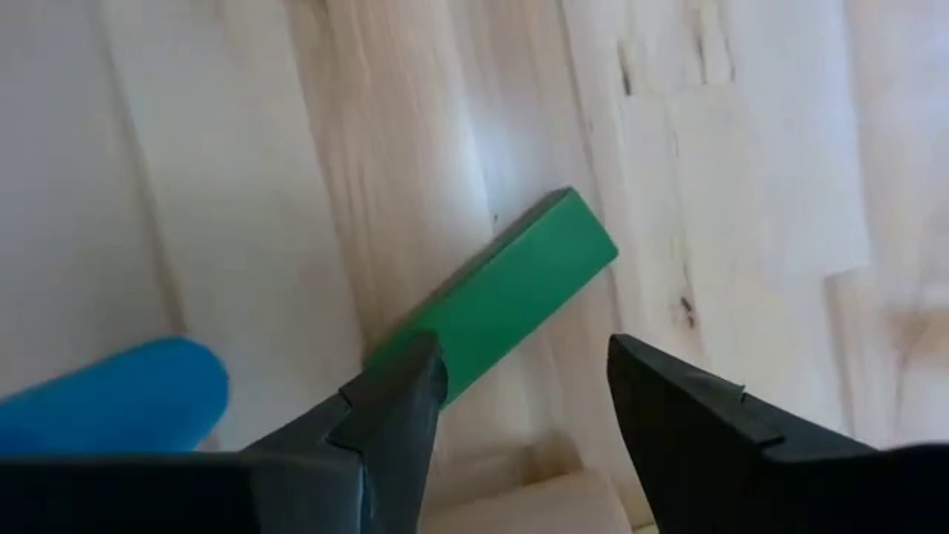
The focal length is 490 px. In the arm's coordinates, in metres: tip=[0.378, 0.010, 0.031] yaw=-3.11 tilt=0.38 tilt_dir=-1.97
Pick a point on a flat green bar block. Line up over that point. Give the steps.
Flat green bar block: at (497, 297)
Spot straight below the gripper: (511, 336)
Gap right in the image ≈ -0.004 m
Gap up in the image ≈ 0.011 m
Image right, in the arm's axes = (cos(yaw), sin(yaw)) = (cos(-3.11), sin(-3.11)) = (-1.000, -0.032)
Image up, in the arm's axes = (-sin(yaw), cos(yaw)) = (0.032, -1.000)
Move = gap right · image right + gap up · image up = -0.004 · (-1.000, -0.032) + 0.011 · (0.032, -1.000) = (0.004, -0.011) m
Target = tip + move = (0.378, 0.010) + (0.004, -0.011) = (0.382, -0.001) m
Length of the move = √(0.004² + (-0.011)²) = 0.012 m
Already lined up (within 0.02 m)? 0.012 < 0.02, so yes
